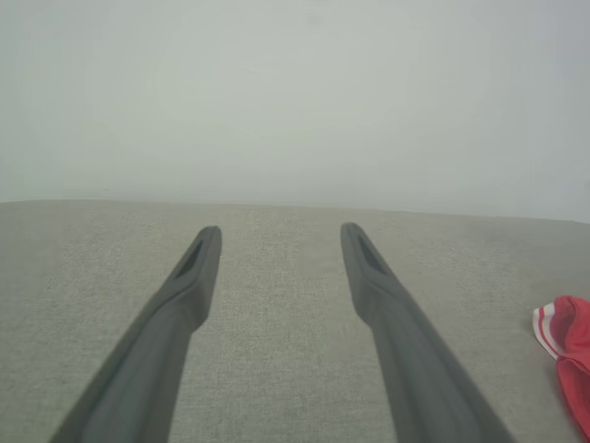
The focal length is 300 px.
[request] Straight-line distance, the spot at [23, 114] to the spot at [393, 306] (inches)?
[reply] Measured point to point, the spot at [23, 114] and the spot at [393, 306] are 26.4 inches apart.
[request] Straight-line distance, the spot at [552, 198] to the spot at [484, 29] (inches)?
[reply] Measured point to point, the spot at [552, 198] and the spot at [484, 29] are 17.6 inches apart.
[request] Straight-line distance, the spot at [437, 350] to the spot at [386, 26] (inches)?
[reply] Measured point to point, the spot at [437, 350] and the spot at [386, 26] are 21.9 inches apart.
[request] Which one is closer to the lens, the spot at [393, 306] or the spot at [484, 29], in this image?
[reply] Of the two, the spot at [393, 306] and the spot at [484, 29], the one nearest the camera is the spot at [393, 306].
